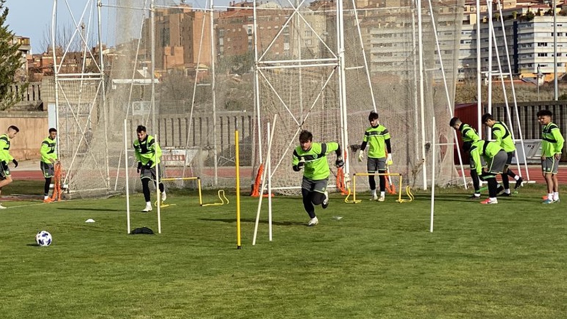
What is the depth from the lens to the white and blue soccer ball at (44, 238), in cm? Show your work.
Edges: (35, 238), (52, 238)
Actual size across the line of sight ≈ 26.9 cm
Size in the image = 52 − 35 = 17 px
Focal length ≈ 1000 px
Distance from the camera = focal length × actual size ÷ size in the image = 1000 × 26.9 ÷ 17 = 1582.4 cm
